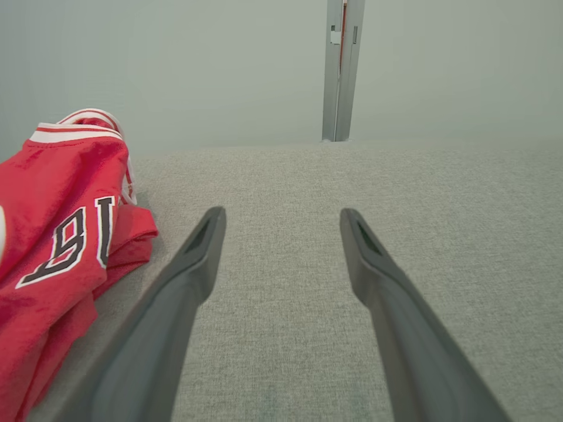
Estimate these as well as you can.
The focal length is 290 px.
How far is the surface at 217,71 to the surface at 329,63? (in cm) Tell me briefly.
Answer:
~25.8 centimeters
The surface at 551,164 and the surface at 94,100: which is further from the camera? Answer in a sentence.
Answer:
The surface at 94,100 is further away.
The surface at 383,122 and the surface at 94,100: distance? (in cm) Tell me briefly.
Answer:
Roughly 72.1 centimeters in a straight line.
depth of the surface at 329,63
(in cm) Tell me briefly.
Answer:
64.5 centimeters, roughly.
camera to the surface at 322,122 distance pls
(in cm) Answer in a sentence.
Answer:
I'd say 72.9 centimeters.
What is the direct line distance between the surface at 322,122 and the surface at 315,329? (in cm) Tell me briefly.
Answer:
Roughly 62.1 centimeters.
